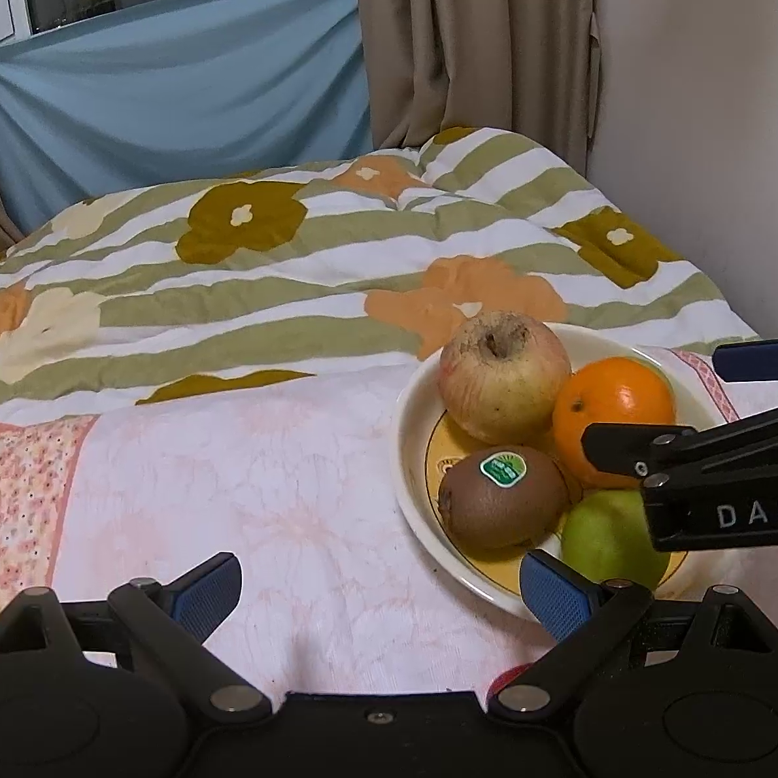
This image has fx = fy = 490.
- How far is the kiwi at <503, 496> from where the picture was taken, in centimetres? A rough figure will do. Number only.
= 21
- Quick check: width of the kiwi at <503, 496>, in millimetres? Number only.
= 60
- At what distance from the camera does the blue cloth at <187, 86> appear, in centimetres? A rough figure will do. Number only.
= 98
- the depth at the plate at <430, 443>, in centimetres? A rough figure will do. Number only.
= 27
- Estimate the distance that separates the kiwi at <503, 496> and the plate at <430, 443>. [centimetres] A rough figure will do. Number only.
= 7
